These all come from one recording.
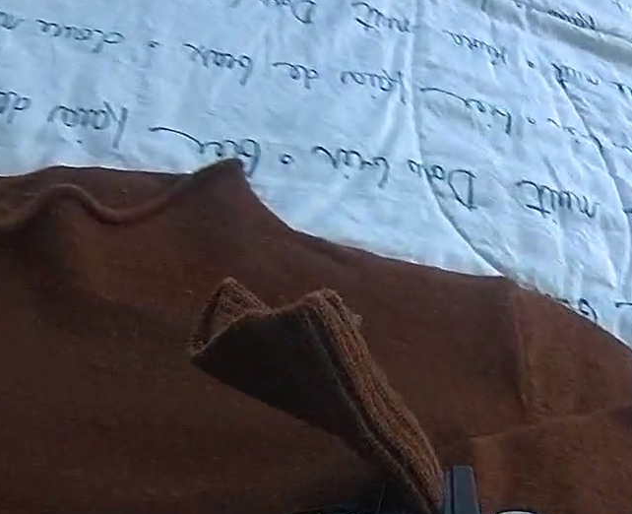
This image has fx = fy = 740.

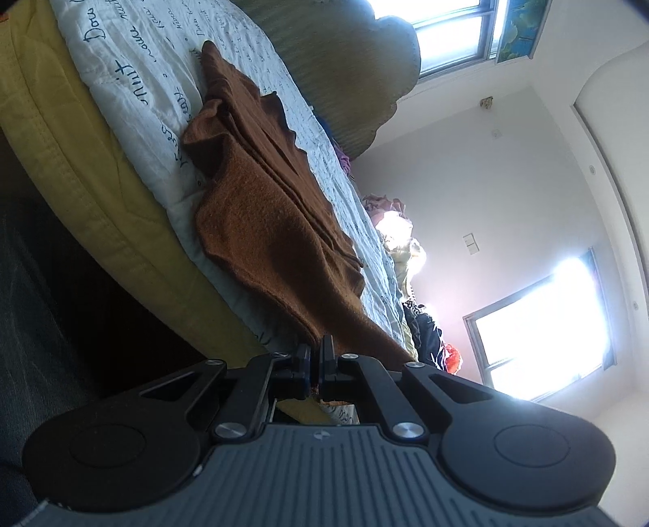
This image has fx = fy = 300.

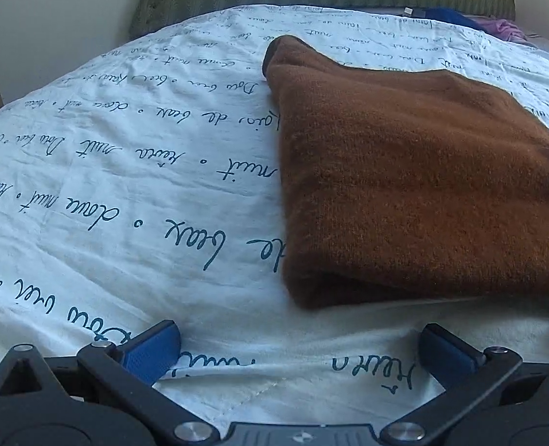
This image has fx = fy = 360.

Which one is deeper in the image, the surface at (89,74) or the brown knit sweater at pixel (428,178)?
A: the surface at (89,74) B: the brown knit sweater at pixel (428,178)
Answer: A: the surface at (89,74)
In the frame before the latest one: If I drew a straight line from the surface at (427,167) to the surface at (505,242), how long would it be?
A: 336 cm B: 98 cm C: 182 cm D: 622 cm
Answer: B: 98 cm
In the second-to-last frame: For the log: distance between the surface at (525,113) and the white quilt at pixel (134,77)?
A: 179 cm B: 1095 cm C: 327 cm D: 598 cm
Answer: C: 327 cm
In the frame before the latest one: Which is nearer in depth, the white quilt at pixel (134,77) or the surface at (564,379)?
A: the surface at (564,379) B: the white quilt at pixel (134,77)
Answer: B: the white quilt at pixel (134,77)
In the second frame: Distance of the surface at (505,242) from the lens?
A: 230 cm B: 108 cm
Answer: A: 230 cm
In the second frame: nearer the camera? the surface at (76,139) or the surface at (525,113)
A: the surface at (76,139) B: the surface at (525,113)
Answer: A: the surface at (76,139)
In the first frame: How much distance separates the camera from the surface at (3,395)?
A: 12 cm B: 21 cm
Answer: B: 21 cm
